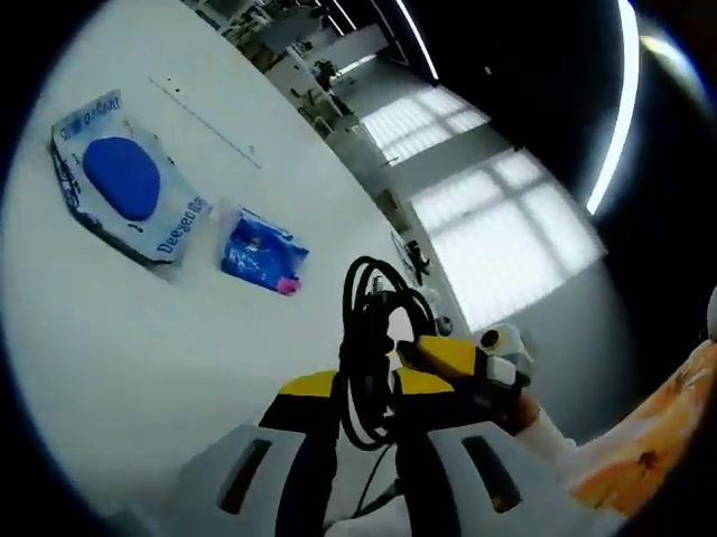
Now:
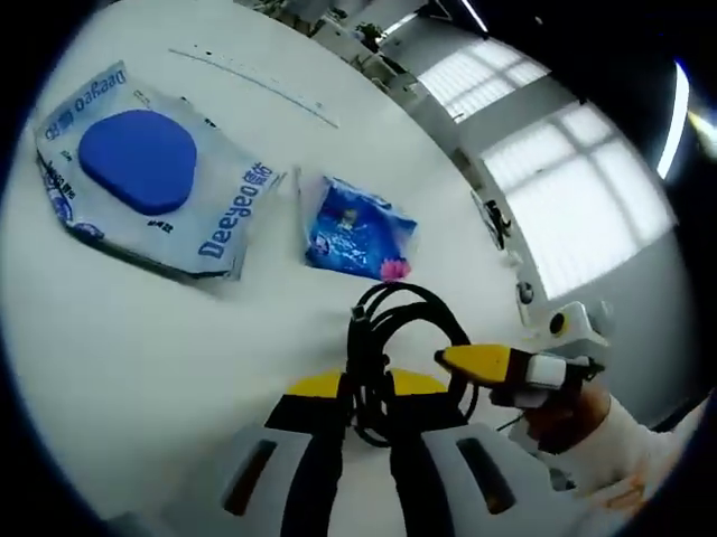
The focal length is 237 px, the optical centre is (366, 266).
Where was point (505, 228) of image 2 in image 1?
[424, 267]
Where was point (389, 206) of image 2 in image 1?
[290, 237]
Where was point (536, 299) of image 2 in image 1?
[455, 332]
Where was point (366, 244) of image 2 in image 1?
[267, 263]
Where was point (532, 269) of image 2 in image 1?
[452, 304]
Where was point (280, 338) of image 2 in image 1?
[199, 314]
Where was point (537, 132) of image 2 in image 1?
[468, 177]
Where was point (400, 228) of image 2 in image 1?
[295, 255]
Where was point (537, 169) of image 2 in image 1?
[464, 212]
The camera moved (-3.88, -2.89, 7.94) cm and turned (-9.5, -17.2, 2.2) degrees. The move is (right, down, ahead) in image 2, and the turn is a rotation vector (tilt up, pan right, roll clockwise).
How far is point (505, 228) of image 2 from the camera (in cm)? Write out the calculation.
Same point in image 1: (424, 267)
Lens distortion: too large to triangulate
Depth by eye ≈ 129.7 cm
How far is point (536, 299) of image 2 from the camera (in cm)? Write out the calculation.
Same point in image 1: (455, 332)
Lens distortion: too large to triangulate
Depth by eye ≈ 169.4 cm
